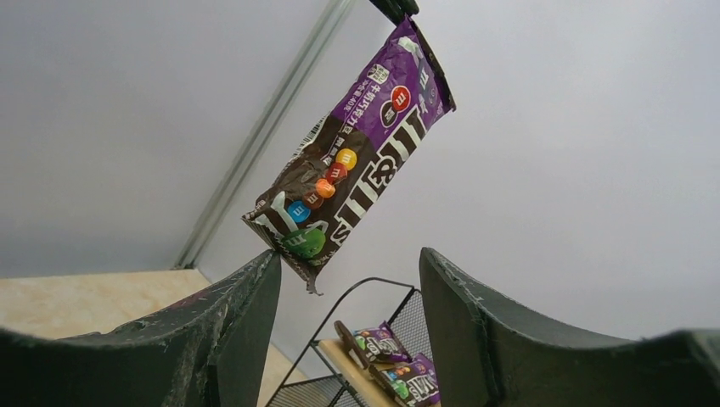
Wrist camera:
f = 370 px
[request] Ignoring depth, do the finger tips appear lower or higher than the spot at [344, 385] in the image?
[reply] The finger tips are higher in the image.
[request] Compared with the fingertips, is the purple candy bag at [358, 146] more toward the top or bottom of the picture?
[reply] The purple candy bag at [358, 146] is closer to the top edge than the fingertips.
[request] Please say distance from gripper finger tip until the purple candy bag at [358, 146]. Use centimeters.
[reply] Close to 4.4 centimeters.
